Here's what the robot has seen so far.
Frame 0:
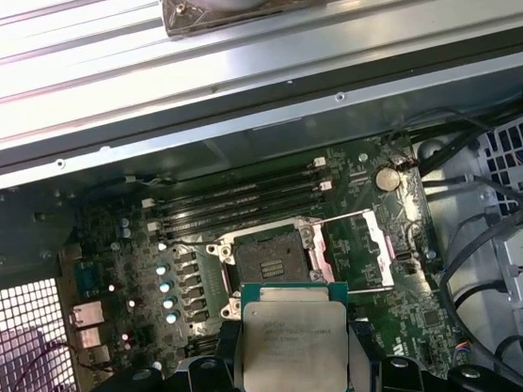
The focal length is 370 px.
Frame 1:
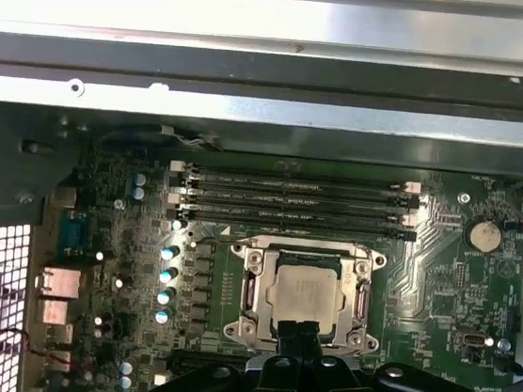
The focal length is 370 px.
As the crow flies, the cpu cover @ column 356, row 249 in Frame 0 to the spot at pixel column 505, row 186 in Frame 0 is 5.3 inches.
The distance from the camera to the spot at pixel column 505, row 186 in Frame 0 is 11.9 inches.
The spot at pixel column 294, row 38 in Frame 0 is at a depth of 13.9 inches.
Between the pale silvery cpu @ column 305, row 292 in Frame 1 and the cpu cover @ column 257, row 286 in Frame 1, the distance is 1.2 inches.
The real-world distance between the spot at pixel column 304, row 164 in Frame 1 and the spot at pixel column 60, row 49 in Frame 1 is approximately 6.6 inches.
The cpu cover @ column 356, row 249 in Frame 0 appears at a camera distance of 12.5 inches.
